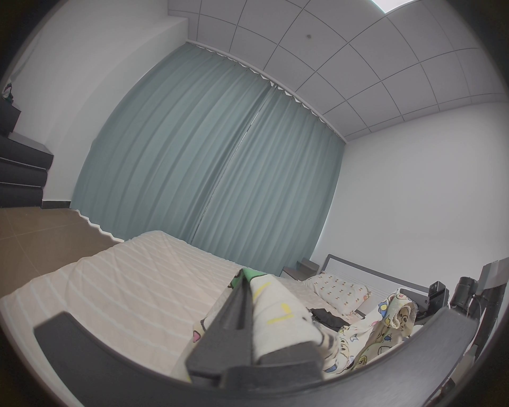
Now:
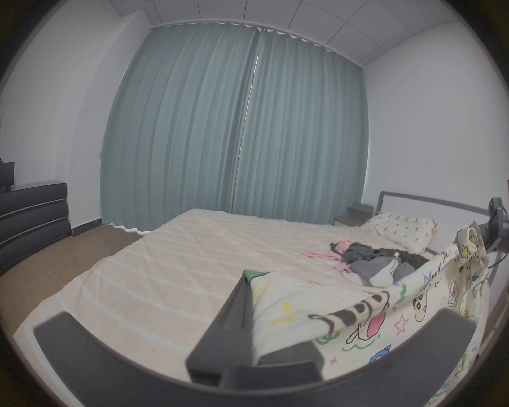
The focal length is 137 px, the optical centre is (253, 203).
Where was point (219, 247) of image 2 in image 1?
[172, 276]
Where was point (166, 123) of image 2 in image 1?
[160, 142]
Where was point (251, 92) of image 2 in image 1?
[241, 142]
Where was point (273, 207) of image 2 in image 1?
[229, 247]
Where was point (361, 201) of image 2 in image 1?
[310, 258]
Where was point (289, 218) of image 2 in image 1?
[241, 260]
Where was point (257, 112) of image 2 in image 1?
[240, 162]
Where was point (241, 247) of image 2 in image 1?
[189, 280]
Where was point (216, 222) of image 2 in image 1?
[174, 251]
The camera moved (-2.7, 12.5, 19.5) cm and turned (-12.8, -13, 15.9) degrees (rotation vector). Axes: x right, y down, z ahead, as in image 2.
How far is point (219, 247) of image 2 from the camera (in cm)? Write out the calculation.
In image 1: (172, 276)
Lens distortion: too large to triangulate
Depth ~ 54.5 cm
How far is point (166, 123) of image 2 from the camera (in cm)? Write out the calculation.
In image 1: (160, 142)
Lens distortion: too large to triangulate
Depth ~ 113.9 cm
